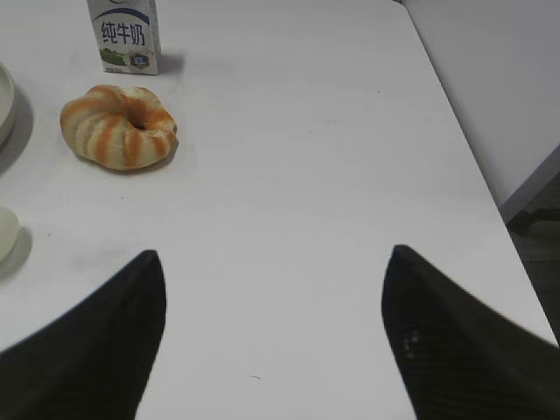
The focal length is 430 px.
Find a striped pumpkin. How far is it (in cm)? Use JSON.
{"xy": [118, 126], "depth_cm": 39.4}
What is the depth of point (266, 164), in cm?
43.5
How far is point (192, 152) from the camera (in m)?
0.437
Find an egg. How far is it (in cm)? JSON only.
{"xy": [8, 233], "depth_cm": 33.8}
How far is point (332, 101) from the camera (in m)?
0.508
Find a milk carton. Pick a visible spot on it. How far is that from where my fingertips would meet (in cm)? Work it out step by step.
Where the fingertips would meet: pixel (277, 284), depth ≈ 12.1 cm
Milk carton: pixel (124, 36), depth ≈ 47.2 cm
Ahead = object depth − fingertip depth = 47.2 − 12.1 = 35.1 cm
Right of the fingertips ≈ -17.0 cm
Down from the fingertips ≈ -19.8 cm
Straight-line distance = √(ahead² + right² + down²) = √(35.1² + (-17.0)² + (-19.8)²) = 43.7 cm
